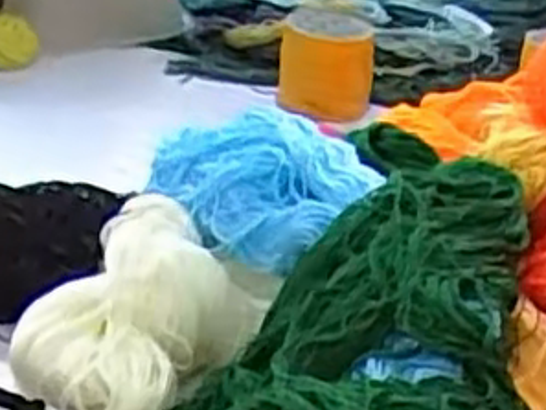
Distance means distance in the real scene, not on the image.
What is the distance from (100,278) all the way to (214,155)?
0.101m

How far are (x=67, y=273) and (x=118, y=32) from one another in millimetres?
542

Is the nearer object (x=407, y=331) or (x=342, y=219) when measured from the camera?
(x=407, y=331)

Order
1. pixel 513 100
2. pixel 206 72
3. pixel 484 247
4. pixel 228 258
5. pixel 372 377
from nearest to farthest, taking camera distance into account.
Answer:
pixel 372 377 < pixel 484 247 < pixel 228 258 < pixel 513 100 < pixel 206 72

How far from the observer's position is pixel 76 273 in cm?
66.9

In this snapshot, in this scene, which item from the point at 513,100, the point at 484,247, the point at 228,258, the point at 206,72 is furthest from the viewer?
the point at 206,72

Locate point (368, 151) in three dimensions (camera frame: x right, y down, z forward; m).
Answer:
(0.060, -0.034, 0.721)

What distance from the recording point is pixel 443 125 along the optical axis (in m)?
0.822

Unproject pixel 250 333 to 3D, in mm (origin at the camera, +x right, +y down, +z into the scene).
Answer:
(-12, 71, 639)

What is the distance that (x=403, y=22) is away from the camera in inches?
45.80

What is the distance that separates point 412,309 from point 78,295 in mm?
200

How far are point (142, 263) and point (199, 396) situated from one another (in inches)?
3.12

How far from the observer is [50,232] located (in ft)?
2.309

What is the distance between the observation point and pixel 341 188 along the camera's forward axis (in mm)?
663

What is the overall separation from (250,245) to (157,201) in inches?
2.84

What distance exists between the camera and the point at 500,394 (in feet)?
1.722

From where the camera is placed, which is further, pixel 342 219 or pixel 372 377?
pixel 342 219

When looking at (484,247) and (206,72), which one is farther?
(206,72)

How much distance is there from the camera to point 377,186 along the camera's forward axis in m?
0.654

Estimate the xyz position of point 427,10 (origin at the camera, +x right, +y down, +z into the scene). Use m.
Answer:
(0.161, -0.203, 1.191)

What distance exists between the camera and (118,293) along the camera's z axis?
2.107ft

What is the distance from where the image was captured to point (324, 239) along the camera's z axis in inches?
24.71

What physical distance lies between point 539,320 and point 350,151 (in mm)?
171
